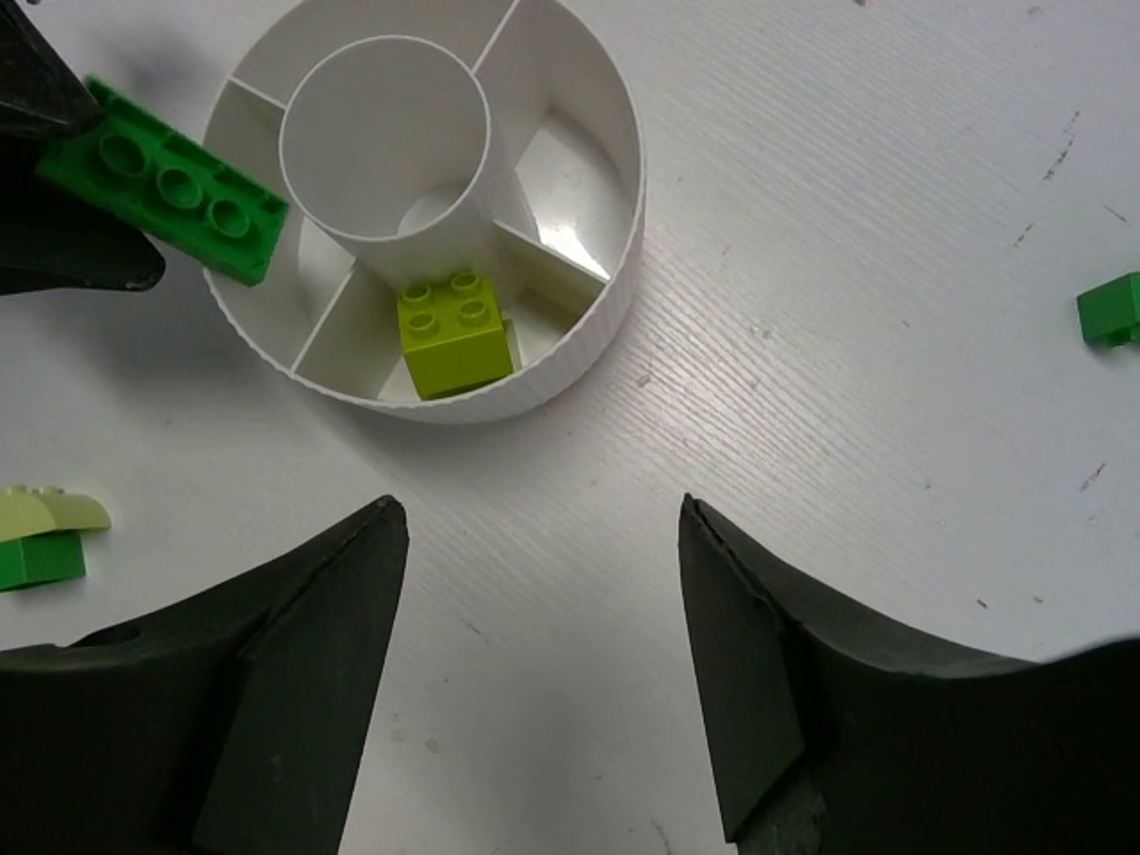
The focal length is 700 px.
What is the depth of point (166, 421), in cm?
32.1
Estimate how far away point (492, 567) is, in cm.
30.1
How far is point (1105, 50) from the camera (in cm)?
29.5
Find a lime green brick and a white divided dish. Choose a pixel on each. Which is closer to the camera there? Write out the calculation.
Lime green brick: pixel (453, 330), depth ≈ 21.4 cm
White divided dish: pixel (440, 138), depth ≈ 24.8 cm
Comparison: 21.4 < 24.8
Answer: lime green brick
